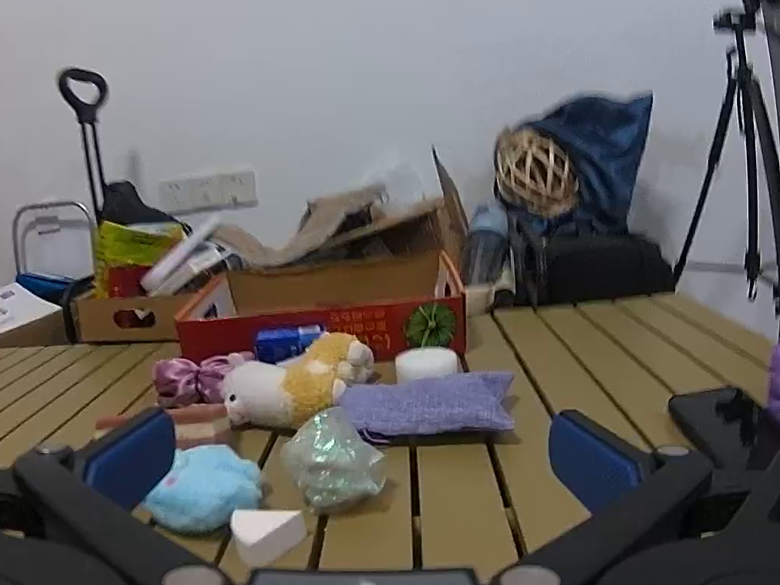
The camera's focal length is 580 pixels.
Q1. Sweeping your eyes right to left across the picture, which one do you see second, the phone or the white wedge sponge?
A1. The white wedge sponge

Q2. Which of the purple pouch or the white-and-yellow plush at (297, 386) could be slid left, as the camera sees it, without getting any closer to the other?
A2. The white-and-yellow plush

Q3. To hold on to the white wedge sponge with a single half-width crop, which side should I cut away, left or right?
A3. Right

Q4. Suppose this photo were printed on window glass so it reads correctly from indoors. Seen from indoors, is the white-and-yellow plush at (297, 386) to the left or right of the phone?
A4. Left

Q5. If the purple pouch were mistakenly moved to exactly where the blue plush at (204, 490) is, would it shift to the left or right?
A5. Left

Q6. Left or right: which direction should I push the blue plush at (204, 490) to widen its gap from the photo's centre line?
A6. Left

